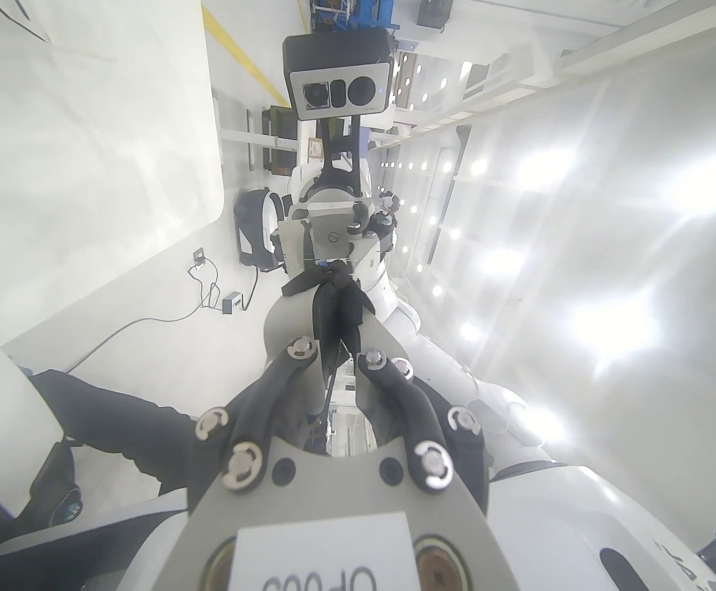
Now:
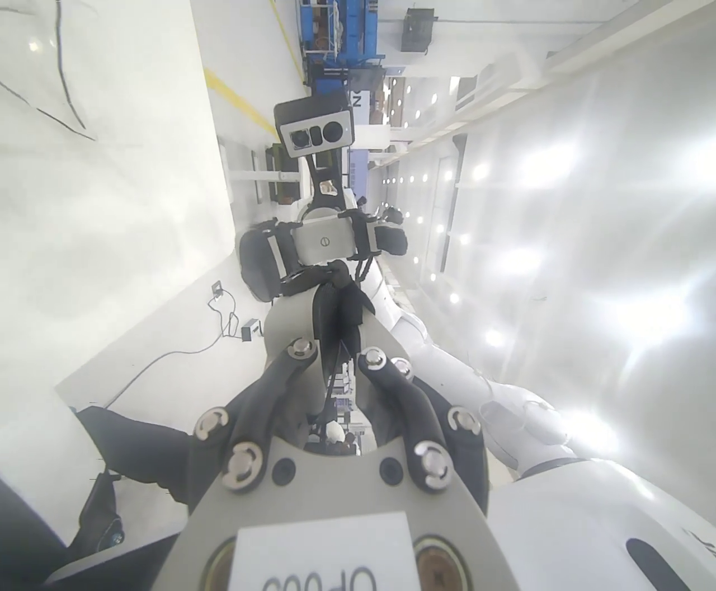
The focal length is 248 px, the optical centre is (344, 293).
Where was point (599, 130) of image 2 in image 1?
[599, 140]
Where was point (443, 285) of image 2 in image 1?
[428, 277]
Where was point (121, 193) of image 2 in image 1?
[83, 124]
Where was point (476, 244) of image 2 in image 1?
[465, 239]
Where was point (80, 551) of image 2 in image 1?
[31, 523]
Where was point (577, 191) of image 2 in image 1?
[568, 198]
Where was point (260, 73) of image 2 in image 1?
[263, 23]
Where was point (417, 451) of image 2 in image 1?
on the gripper
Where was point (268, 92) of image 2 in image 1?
[270, 46]
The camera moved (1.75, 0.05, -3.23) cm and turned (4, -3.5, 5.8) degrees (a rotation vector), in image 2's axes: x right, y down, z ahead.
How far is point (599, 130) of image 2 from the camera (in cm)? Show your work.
Match in image 1: (599, 140)
Lens distortion: small
Without the rotation = (599, 140) rotated by (-4, 3.5, -5.8) degrees = (603, 128)
Parallax in x = 603 - 599 = 4 px, too small to triangulate
Estimated depth: about 341.5 cm
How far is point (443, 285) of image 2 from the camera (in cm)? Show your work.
Match in image 1: (428, 277)
Lens distortion: small
Without the rotation = (428, 277) rotated by (-4, 3.5, -5.8) degrees = (444, 285)
Parallax in x = 444 - 443 = 1 px, too small to triangulate
Estimated depth: about 623.8 cm
